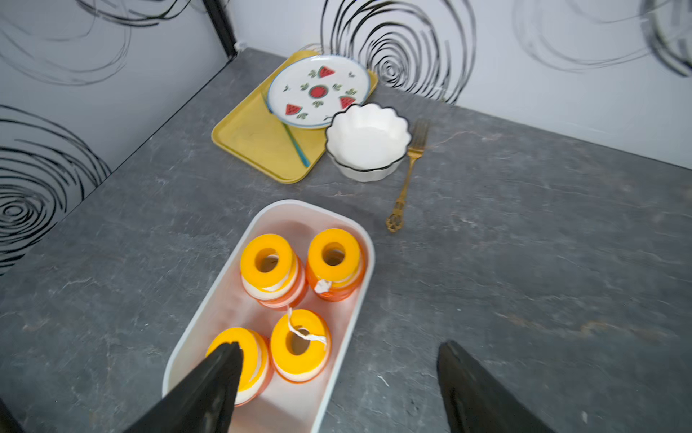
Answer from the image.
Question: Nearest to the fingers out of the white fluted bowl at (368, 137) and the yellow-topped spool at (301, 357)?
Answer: the yellow-topped spool

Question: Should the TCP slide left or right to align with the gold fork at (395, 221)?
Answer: right

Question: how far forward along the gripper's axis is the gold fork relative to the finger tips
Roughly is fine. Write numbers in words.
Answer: twenty-six centimetres

